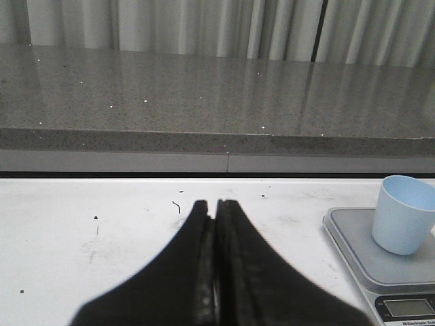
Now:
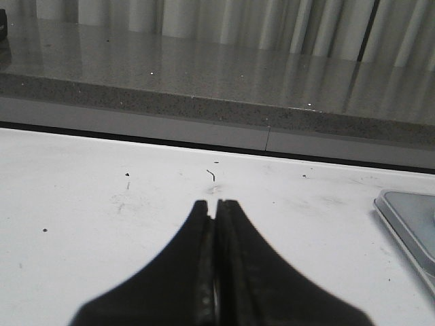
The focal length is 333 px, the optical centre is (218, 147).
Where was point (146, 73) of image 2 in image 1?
[106, 107]
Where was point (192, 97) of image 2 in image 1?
[152, 133]
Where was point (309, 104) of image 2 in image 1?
[263, 127]
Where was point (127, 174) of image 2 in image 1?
[95, 217]
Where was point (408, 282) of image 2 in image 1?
[351, 296]
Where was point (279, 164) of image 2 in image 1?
[240, 185]
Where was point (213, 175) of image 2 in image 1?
[178, 207]
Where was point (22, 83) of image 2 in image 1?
out of view
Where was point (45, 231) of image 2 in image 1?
[22, 292]
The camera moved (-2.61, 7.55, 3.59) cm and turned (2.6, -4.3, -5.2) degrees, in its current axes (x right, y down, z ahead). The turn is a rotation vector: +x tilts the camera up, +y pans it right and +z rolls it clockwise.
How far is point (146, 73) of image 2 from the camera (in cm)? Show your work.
In image 1: (106, 107)
Lens distortion: small
Corrected for the turn = (106, 107) rotated by (-2.6, 4.3, 5.2) degrees = (137, 114)
Disparity in y = 114 - 73 = 41 px
Pixels from centre = 114 - 147 = -33 px
Depth = (focal length * move down - pixels from centre * move ahead) / disparity = (333 * 7.55 - (-33) * 3.59) / 41 = (2514.15 - (-118.47)) / 41 = 2632.62 / 41 = 64.2 cm
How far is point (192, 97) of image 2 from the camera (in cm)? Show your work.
In image 1: (152, 133)
Lens distortion: small
Corrected for the turn = (152, 133) rotated by (-2.6, 4.3, 5.2) degrees = (179, 143)
Disparity in y = 143 - 97 = 46 px
Pixels from centre = 143 - 147 = -4 px
Depth = (focal length * move down - pixels from centre * move ahead) / disparity = (333 * 7.55 - (-4) * 3.59) / 46 = (2514.15 - (-14.36)) / 46 = 2528.51 / 46 = 55.0 cm
